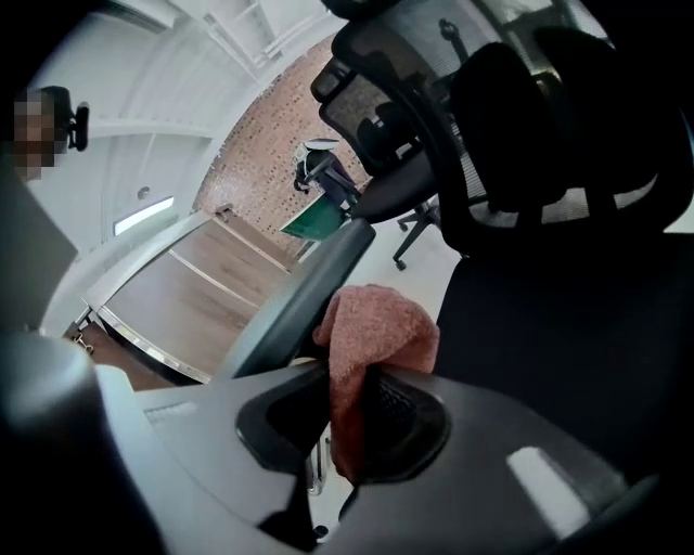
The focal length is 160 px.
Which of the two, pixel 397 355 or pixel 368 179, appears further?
pixel 368 179

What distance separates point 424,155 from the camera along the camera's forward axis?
1.961 ft

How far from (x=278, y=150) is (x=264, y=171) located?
1.402 feet

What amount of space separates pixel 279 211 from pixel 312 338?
3.12 metres

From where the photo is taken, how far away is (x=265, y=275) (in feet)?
2.69

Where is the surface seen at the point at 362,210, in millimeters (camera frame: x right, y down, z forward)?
(69, -313, 720)

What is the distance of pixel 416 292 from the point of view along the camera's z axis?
81.0 centimetres

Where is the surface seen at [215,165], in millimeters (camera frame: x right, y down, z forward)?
(-2315, -1986, 2050)

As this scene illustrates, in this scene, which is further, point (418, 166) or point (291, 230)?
point (291, 230)

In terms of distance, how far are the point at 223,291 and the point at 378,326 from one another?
0.72 metres

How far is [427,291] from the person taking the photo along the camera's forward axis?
0.77m

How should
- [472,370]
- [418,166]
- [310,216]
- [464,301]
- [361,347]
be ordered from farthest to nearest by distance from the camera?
[310,216]
[418,166]
[464,301]
[472,370]
[361,347]

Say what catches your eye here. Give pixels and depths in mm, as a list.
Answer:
- cloth [374,326]: 90 mm

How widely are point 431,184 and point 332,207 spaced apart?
2.00 meters

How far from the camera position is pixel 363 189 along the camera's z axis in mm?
2674

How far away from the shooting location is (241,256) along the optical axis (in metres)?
0.76

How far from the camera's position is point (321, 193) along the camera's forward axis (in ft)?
7.17

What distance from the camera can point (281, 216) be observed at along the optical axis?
2.75m
